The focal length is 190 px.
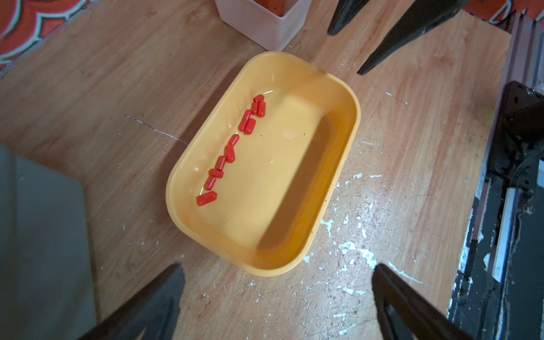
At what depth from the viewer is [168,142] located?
0.924 ft

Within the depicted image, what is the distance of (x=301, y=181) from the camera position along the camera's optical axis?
10.96 inches

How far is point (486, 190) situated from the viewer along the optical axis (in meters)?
0.30

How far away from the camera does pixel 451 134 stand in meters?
0.32

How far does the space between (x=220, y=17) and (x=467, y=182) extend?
1.624 feet

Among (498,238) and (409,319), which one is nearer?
(409,319)

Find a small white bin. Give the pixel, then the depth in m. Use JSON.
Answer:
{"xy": [265, 23], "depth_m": 0.295}

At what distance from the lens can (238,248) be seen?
242 mm

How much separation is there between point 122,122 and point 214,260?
23.5cm

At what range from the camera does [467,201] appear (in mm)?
290

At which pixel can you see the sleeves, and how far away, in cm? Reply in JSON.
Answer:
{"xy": [230, 153], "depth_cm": 27.7}

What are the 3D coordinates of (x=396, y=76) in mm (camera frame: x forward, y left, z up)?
(350, -226, 153)

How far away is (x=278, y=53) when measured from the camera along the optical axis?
27.1 centimetres

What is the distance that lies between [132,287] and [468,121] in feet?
1.84

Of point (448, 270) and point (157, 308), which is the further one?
point (448, 270)

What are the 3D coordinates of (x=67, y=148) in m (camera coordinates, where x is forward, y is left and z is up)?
(0.268, 0.291, 0.021)

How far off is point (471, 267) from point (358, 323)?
0.591 feet

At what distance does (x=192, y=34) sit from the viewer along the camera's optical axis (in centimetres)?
34.2

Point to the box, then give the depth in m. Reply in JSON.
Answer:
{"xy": [279, 182], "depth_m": 0.276}
